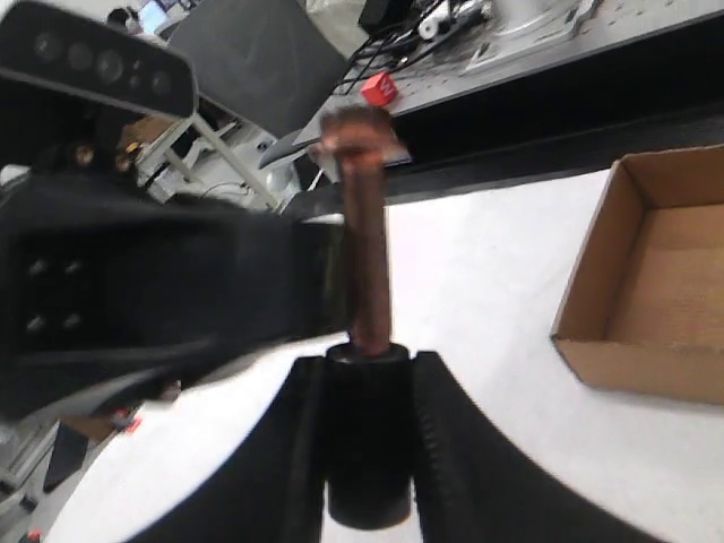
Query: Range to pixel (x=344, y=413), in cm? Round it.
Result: 11 cm
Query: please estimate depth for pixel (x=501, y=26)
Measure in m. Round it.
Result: 0.62 m
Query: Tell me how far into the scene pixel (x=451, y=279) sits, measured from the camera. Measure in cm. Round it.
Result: 49 cm
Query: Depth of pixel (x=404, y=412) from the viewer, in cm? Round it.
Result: 11 cm
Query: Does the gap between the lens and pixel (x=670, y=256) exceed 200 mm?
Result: yes
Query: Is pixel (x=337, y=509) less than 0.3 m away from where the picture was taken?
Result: yes
